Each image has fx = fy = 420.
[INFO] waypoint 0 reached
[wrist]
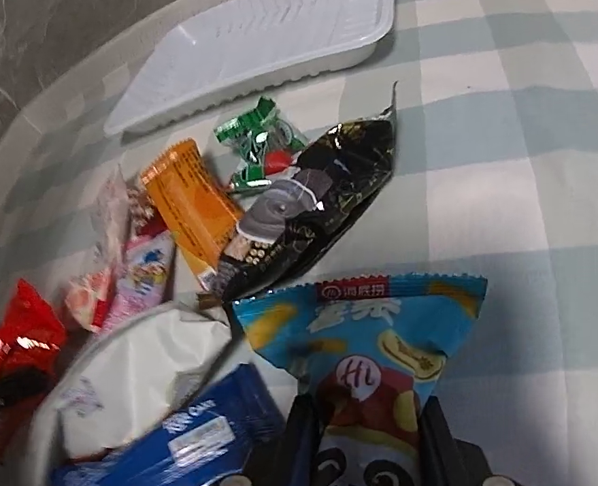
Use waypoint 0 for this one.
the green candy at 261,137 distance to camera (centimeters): 23.9
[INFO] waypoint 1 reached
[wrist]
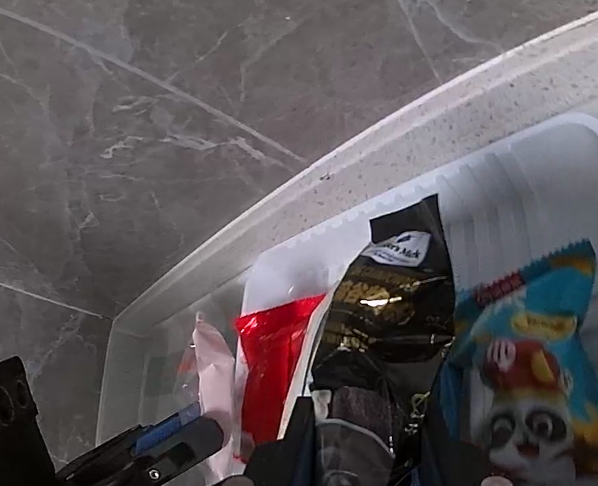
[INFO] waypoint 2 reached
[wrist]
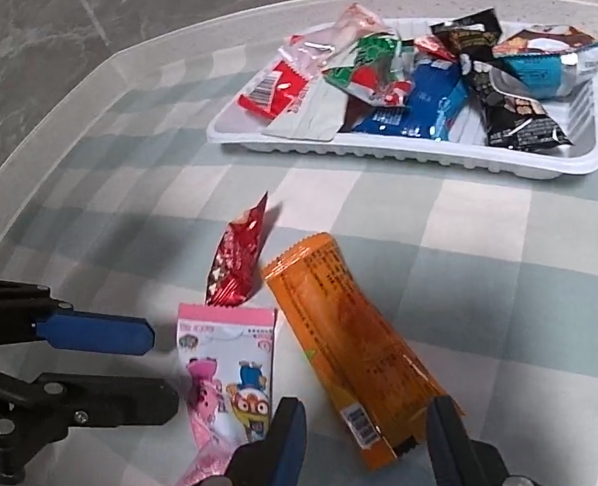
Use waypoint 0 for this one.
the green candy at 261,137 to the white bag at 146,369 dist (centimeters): 14.2
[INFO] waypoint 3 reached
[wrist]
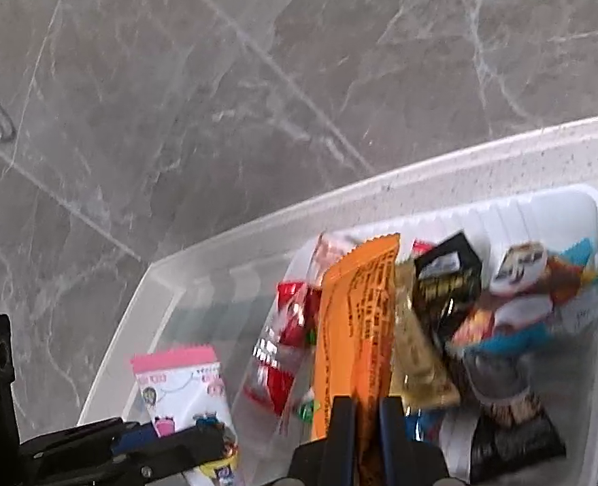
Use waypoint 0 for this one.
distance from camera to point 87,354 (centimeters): 17.2
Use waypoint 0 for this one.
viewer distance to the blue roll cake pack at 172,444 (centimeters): 14.6
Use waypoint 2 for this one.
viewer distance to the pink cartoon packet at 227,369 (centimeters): 17.7
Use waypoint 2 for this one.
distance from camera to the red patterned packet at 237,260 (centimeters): 21.4
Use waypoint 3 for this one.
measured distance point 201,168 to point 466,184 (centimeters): 24.4
